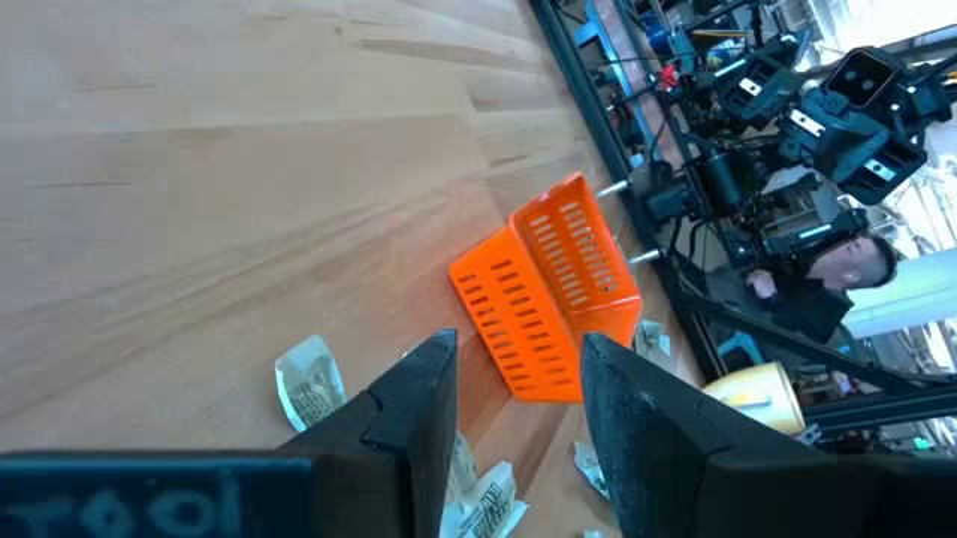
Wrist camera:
Depth-wise, along the approach, the orange bin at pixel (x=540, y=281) lies in front of the fingers by 5.0 inches.
The lateral correction needed for the orange bin is to the right.
